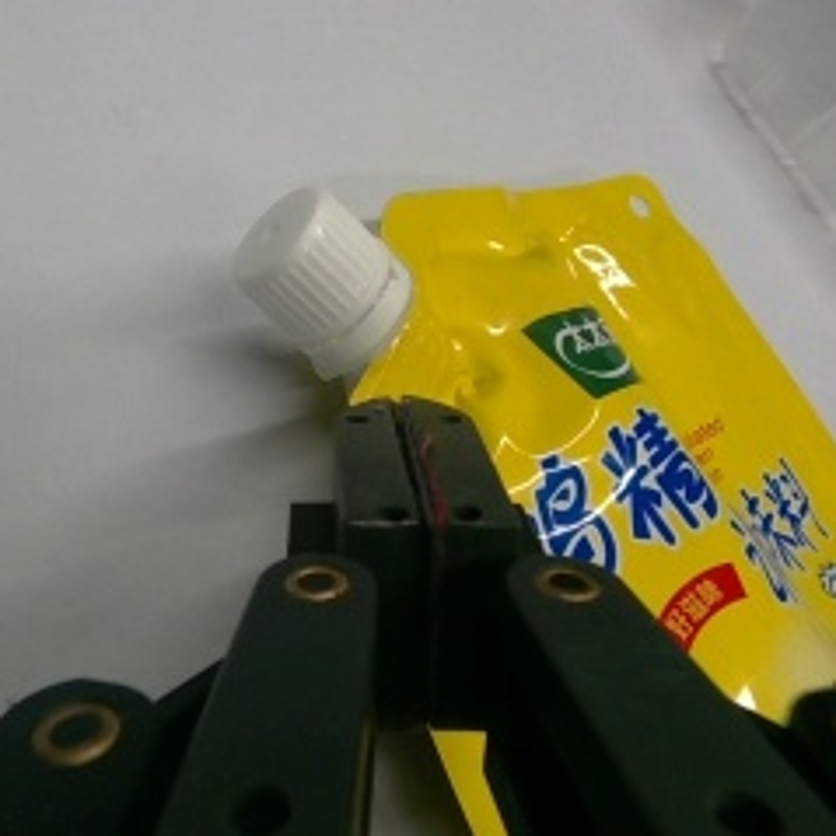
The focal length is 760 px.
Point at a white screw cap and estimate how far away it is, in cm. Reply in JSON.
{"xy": [316, 278], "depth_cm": 9.5}
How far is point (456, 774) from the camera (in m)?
0.092
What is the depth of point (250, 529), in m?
0.115
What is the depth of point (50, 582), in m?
0.099
